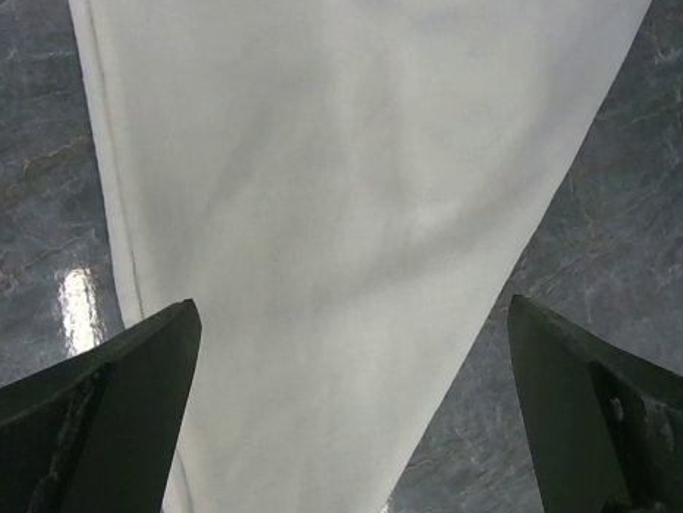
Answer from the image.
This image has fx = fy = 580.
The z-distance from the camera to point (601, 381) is 9.4 cm.
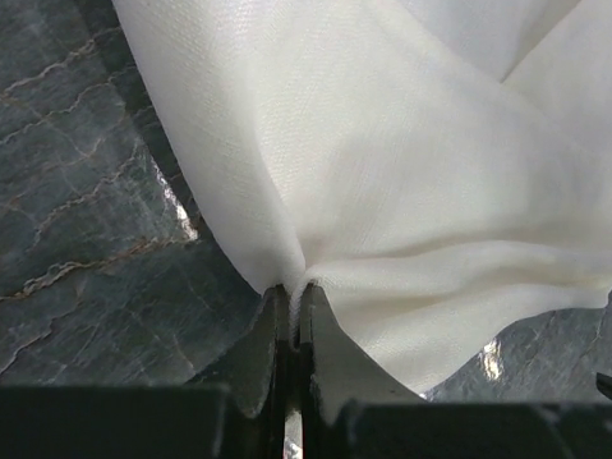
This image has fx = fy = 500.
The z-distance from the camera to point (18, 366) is 12.1 cm.
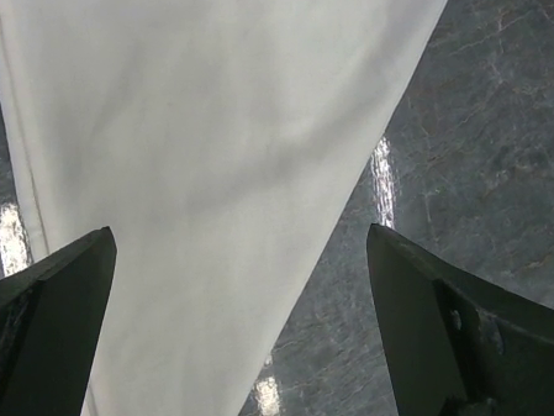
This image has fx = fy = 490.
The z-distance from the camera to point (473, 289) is 9.8 cm.
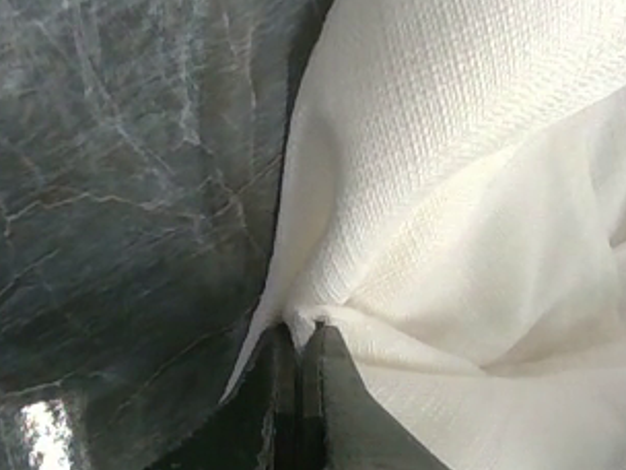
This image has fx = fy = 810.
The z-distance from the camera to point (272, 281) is 14.4 cm.
